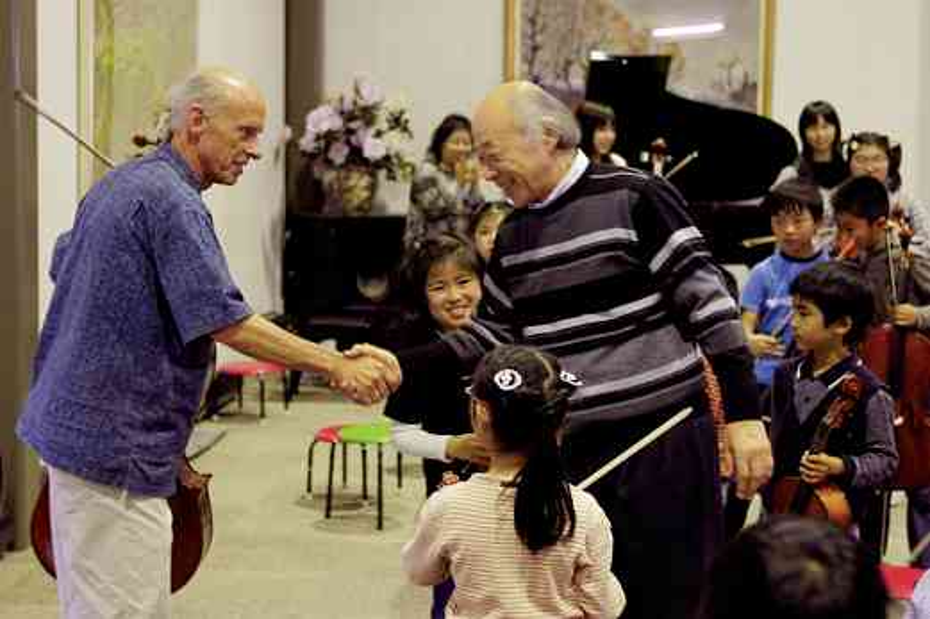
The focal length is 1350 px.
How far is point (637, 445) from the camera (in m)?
2.475
